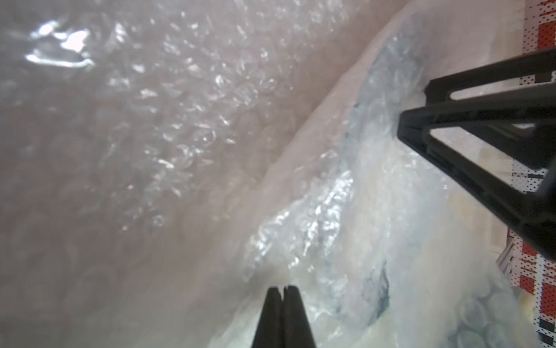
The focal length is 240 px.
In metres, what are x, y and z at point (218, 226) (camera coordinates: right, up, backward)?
(-0.026, -0.021, -0.106)

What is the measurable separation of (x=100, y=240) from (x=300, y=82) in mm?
102

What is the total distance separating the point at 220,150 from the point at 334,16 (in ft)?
0.300

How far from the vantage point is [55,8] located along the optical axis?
0.068 metres

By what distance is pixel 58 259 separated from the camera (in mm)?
77

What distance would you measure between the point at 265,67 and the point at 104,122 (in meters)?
0.065

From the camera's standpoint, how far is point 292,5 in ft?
0.361

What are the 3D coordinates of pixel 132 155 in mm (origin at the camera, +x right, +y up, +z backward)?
(-50, 6, -83)

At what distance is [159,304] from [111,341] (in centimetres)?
1.7

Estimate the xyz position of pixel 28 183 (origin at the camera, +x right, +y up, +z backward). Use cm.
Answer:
(-7.2, -0.2, -7.0)

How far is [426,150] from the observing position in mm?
122

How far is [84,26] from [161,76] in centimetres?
2.4

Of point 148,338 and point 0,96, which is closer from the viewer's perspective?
point 0,96

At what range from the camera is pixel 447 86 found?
0.136 m

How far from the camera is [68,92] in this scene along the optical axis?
0.236 feet

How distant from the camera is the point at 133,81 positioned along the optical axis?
0.264 feet

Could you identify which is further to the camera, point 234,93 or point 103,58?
point 234,93

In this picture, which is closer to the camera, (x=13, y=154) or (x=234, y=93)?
(x=13, y=154)

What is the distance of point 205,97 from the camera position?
94 millimetres

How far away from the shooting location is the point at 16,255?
0.233 feet
